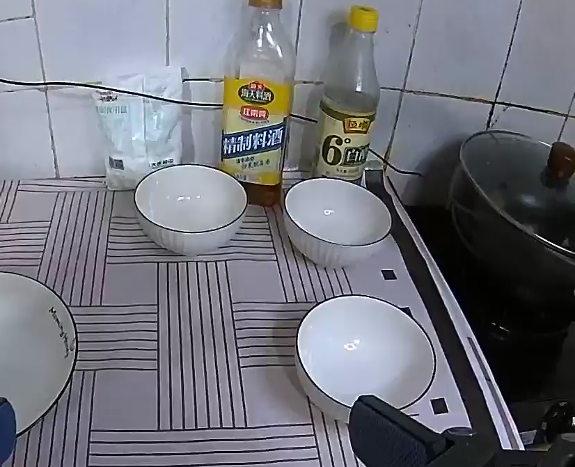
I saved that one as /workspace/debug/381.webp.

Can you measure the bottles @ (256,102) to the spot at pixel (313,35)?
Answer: 11.9 cm.
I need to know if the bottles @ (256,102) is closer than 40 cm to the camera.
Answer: No.
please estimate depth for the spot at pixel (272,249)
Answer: 56.9 cm.
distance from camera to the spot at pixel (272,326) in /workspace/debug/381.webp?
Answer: 49.1 cm.
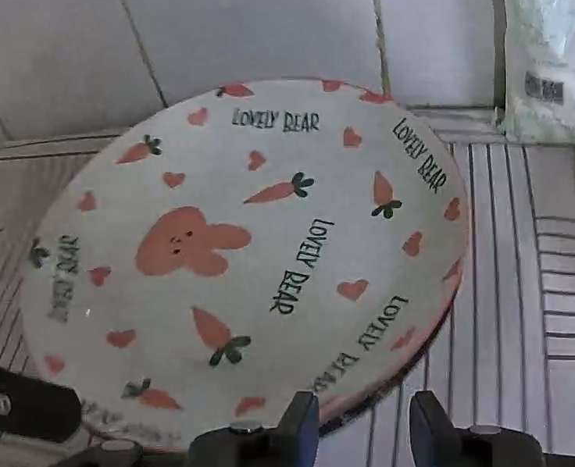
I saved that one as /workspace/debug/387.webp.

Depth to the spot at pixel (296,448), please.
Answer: 9.8 cm.
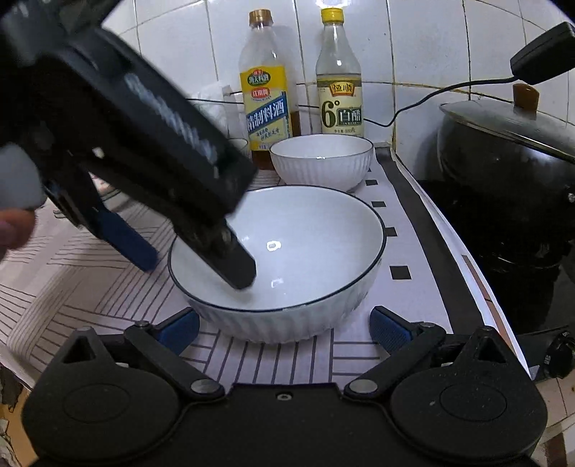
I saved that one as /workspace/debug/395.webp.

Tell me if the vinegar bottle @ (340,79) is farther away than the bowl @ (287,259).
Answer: Yes.
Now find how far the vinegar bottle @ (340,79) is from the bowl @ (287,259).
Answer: 25.9 cm.
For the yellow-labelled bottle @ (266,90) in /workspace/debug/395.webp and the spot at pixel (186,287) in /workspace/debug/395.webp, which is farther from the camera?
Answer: The yellow-labelled bottle @ (266,90) in /workspace/debug/395.webp.
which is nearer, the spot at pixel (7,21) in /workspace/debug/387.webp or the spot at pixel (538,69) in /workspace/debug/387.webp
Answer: The spot at pixel (538,69) in /workspace/debug/387.webp.
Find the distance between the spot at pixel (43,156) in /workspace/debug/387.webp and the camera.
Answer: 39.4 cm.
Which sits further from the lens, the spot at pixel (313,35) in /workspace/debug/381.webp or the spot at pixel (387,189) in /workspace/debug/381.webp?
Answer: The spot at pixel (387,189) in /workspace/debug/381.webp.
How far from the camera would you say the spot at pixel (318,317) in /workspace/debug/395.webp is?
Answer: 9.9 cm.
